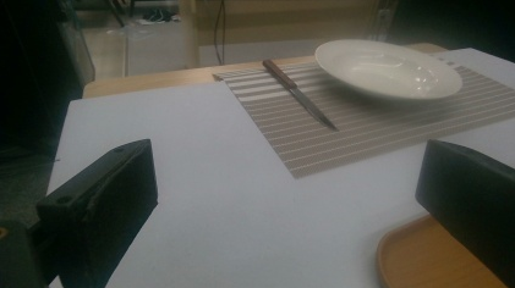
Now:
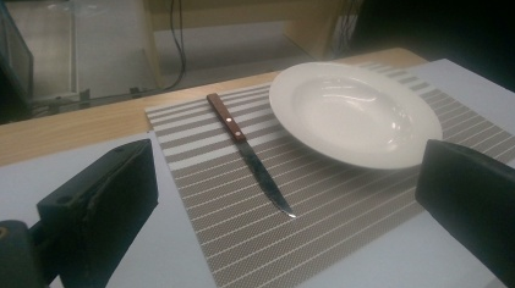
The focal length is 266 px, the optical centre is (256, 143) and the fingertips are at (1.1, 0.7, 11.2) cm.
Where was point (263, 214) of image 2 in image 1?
[314, 128]
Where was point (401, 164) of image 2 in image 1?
[427, 97]
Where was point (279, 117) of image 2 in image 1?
[324, 67]
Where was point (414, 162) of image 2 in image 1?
[438, 96]
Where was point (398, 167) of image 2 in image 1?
[424, 98]
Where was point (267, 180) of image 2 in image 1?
[315, 108]
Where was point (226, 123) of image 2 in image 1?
[281, 77]
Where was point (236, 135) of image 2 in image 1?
[289, 83]
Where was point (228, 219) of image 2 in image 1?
[288, 128]
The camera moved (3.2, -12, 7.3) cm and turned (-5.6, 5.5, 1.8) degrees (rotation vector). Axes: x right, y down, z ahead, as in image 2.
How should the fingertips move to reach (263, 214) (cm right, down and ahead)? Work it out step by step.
Same point in image 1: (314, 128)
Lens distortion: small
Corrected for the turn = (314, 128) rotated by (5.6, -5.5, -1.8) degrees = (287, 101)
Shift in y = 101 - 214 = -113 px
Pixels from centre = 101 - 143 = -42 px
Depth = (focal length · move down - pixels from centre · move ahead) / shift = (266 · (-12) - (-42) · 7.3) / (-113) = (-3192 - (-306.6)) / (-113) = -2885.4 / (-113) = 25.5 cm
Right of the camera = (x - centre x) · depth / focal length = (263 - 256) · 25.5 / 266 = 0.7 cm
Down from the camera = (y - centre y) · depth / focal length = (214 - 143) · 25.5 / 266 = 6.8 cm
Offset = (right, down, depth) - fingertips = (0.7, 6.8, 25.5) - (1.1, 0.7, 11.2) = (-0.4, 6.1, 14.3) cm
Between the fingers? no
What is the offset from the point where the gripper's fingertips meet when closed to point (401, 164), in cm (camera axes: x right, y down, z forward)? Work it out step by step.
Same point in image 1: (427, 97)
Lens distortion: small
Corrected for the turn = (427, 97) rotated by (5.6, -5.5, -1.8) degrees = (394, 68)
Shift in y = 68 - 164 = -96 px
Pixels from centre = 68 - 143 = -75 px
Depth = (focal length · move down - pixels from centre · move ahead) / shift = (266 · (-12) - (-75) · 7.3) / (-96) = (-3192 - (-547.5)) / (-96) = -2644.5 / (-96) = 27.5 cm
Right of the camera = (x - centre x) · depth / focal length = (401 - 256) · 27.5 / 266 = 15.0 cm
Down from the camera = (y - centre y) · depth / focal length = (164 - 143) · 27.5 / 266 = 2.2 cm
Offset = (right, down, depth) - fingertips = (15.0, 2.2, 27.5) - (1.1, 0.7, 11.2) = (13.9, 1.5, 16.3) cm
Between the fingers? no
